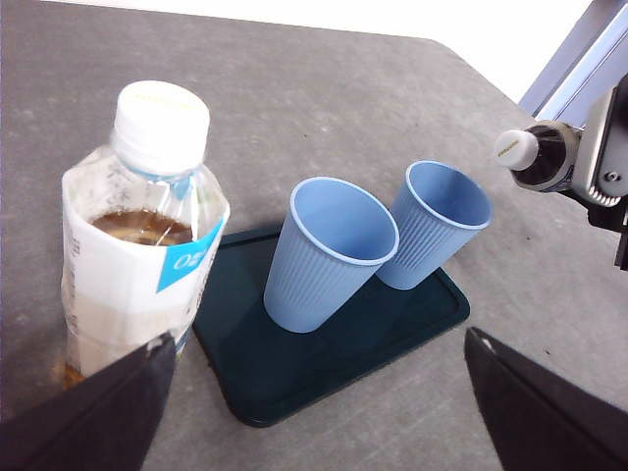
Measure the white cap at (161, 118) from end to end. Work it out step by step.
Actual span: about 3.3 cm
Edges: (153, 174), (167, 83)
Apparent span = sqrt((167 - 153)^2 + (174 - 83)^2) = 92 px
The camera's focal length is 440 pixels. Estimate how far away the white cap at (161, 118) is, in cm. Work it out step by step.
Distance = focal length * actual span / apparent span = 440 * 3.3 / 92 = 15.8 cm
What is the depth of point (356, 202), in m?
0.347
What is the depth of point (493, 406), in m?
0.104
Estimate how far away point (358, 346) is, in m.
0.377
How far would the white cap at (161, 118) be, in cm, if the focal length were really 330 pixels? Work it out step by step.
Distance = focal length * actual span / apparent span = 330 * 3.3 / 92 = 11.8 cm
